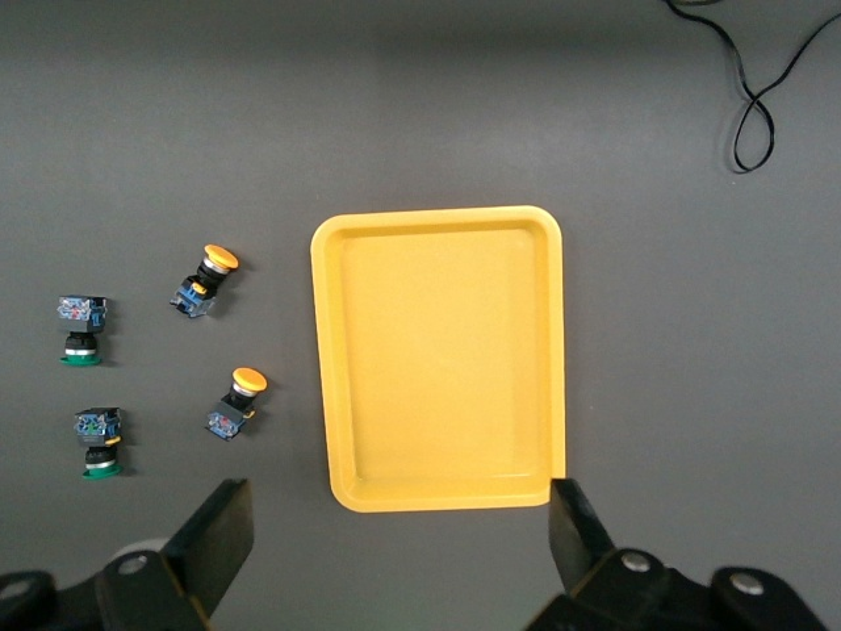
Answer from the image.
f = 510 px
The distance between the camera and the yellow tray comes out to 58.1 cm.
In reality, the yellow tray is 26.7 cm wide.
